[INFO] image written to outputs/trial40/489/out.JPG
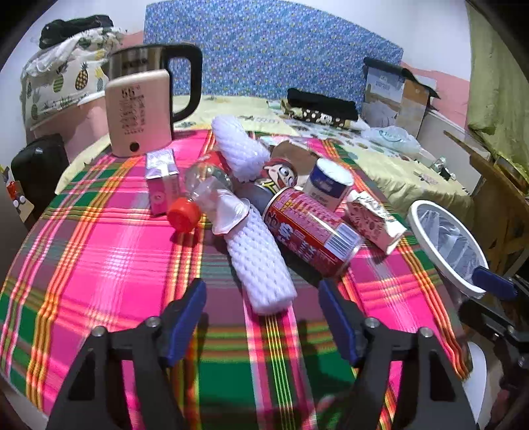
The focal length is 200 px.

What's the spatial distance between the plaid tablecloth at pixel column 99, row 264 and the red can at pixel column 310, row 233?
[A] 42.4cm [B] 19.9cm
[B]
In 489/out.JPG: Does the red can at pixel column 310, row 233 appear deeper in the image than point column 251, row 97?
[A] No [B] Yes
[A]
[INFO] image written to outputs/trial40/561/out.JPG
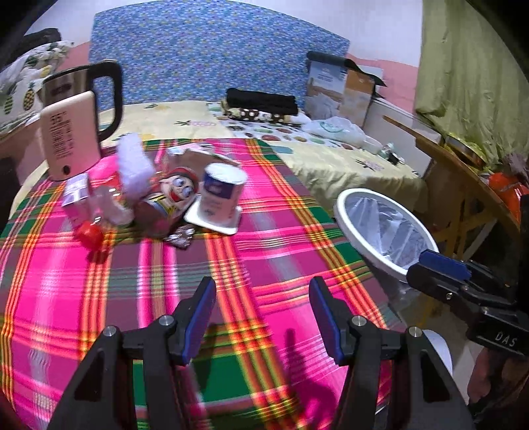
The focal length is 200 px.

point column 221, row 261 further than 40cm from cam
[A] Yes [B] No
[B]
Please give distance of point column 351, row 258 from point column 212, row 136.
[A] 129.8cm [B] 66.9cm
[B]
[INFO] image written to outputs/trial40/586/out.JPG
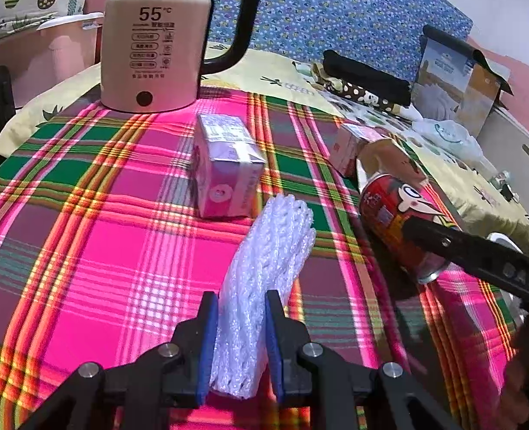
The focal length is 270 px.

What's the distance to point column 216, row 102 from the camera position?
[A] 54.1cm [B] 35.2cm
[B]
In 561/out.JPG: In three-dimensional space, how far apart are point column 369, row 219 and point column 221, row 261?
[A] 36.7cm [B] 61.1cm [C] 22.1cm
[A]
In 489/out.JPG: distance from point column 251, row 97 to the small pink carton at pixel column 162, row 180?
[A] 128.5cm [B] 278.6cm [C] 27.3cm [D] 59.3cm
[A]
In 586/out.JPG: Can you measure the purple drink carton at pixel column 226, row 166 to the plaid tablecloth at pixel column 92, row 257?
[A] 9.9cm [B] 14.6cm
[A]
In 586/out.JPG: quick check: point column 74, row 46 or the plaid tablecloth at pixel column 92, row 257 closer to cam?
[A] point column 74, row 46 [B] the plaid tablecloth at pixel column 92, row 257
[B]
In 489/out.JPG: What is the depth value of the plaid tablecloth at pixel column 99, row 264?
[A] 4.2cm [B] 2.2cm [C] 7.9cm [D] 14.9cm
[D]
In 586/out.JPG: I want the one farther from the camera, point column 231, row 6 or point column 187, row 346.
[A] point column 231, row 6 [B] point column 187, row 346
[A]
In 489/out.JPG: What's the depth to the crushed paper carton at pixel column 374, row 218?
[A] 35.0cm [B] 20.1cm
[B]
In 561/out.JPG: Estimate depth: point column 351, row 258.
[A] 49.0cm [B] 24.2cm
[B]
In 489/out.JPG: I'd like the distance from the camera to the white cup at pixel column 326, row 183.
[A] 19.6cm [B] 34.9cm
[A]
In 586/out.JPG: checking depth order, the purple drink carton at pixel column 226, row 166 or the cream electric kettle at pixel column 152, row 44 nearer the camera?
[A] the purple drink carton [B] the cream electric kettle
[A]
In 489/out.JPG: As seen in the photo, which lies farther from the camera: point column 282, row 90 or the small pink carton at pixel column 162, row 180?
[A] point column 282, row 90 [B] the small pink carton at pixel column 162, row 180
[A]
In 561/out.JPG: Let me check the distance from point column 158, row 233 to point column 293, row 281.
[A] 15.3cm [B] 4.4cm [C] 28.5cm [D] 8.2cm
[A]
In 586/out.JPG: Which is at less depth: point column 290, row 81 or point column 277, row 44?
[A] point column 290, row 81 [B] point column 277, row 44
[A]
